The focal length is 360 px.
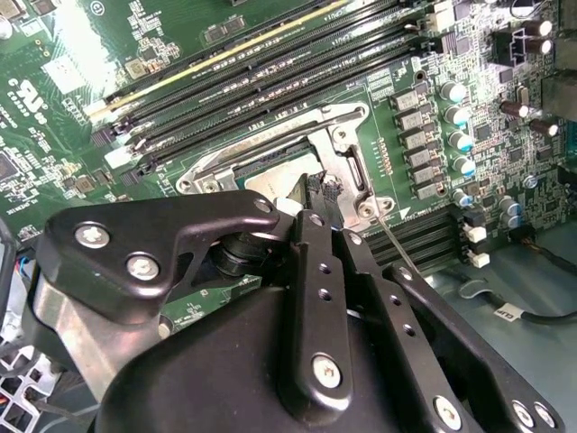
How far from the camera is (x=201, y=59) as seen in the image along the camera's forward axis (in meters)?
0.15

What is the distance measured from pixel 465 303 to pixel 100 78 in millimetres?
225

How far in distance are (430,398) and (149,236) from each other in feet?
0.23

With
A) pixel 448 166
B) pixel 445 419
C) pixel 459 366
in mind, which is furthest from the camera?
pixel 448 166

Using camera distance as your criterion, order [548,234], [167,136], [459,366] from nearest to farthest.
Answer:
1. [459,366]
2. [167,136]
3. [548,234]

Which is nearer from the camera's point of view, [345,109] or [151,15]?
[151,15]

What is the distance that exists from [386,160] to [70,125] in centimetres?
15.3

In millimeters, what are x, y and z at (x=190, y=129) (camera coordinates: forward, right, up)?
(167, -45, 39)

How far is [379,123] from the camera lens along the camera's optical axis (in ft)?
0.58

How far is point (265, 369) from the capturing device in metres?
0.07

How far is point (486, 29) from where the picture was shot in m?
0.16

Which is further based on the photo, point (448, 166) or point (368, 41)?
point (448, 166)

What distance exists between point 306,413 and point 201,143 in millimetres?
136

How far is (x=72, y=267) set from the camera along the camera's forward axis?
6.8 cm

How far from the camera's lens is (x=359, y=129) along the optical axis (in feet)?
0.58

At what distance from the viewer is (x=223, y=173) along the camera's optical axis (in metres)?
0.17

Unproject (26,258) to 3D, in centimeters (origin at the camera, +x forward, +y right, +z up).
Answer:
(17.3, -12.8, -2.2)

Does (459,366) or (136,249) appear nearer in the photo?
(136,249)

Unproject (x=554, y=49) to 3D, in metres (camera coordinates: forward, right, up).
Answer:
(0.166, 0.126, 0.077)

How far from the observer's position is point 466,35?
6.35 inches

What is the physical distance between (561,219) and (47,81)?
0.943 feet

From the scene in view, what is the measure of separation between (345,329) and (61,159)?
0.16 m

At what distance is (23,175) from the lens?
171mm
